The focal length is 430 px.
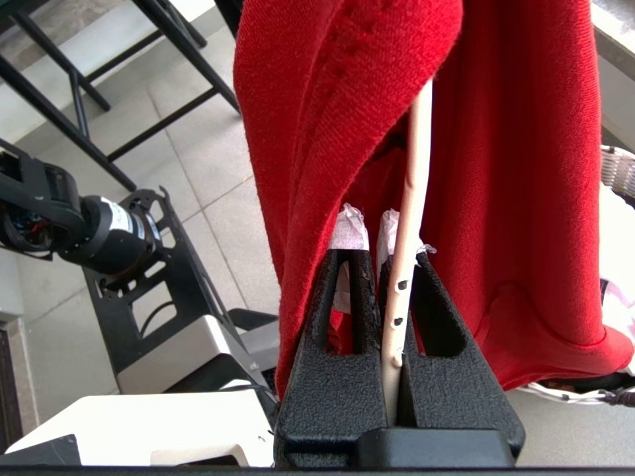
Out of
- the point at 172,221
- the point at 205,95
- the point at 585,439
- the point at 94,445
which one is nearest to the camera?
the point at 94,445

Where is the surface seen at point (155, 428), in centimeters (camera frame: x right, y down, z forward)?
(-11.9, 14.1, 31.8)

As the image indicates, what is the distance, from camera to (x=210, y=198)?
1.23m

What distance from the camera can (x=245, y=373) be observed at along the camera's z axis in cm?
50.1

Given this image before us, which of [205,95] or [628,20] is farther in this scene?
[205,95]

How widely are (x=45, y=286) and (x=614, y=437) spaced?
1473 mm

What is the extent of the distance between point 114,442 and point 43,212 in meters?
0.26

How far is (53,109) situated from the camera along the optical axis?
3.478 ft

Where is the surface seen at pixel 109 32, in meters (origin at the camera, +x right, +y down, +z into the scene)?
(-0.650, -0.645, 1.356)

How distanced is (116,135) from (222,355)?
119.6 centimetres

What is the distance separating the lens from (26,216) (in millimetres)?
435

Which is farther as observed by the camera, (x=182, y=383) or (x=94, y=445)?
(x=182, y=383)

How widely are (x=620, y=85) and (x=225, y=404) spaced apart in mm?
831

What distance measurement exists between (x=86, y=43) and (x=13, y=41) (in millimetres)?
188

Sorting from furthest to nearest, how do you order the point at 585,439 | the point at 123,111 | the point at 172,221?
the point at 123,111 > the point at 585,439 > the point at 172,221

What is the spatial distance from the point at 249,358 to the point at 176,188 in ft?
2.92

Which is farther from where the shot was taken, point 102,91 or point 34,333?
point 102,91

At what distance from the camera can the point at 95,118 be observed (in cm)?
151.5

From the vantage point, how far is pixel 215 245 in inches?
45.70

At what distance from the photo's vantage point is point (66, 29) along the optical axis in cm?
128.0

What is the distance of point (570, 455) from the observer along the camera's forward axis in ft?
2.41

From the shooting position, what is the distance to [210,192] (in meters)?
1.24

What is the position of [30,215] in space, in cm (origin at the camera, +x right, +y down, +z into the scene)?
(-28.6, -2.3, 43.5)
